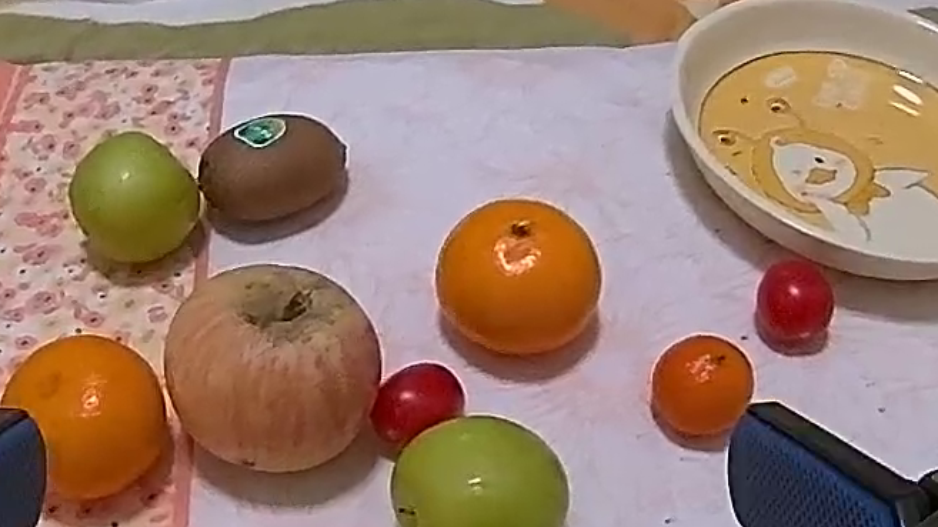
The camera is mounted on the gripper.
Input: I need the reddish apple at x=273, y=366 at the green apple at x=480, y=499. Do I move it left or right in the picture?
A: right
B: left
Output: A: right
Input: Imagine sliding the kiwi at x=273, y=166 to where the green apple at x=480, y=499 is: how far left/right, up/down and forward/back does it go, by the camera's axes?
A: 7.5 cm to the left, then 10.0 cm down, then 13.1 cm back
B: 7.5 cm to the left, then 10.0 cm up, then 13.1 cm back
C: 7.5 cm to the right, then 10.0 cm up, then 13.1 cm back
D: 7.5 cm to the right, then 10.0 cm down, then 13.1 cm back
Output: D: 7.5 cm to the right, then 10.0 cm down, then 13.1 cm back
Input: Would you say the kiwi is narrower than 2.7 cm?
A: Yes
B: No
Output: B: No
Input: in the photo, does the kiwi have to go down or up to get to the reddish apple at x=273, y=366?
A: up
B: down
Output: B: down
